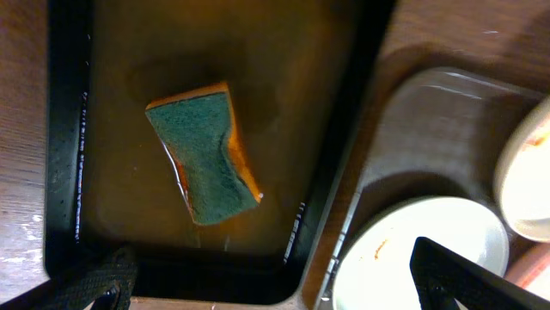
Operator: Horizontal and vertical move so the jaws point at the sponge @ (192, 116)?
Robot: 0.055 meters to the left / 0.014 meters up
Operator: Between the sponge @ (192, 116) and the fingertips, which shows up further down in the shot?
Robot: the fingertips
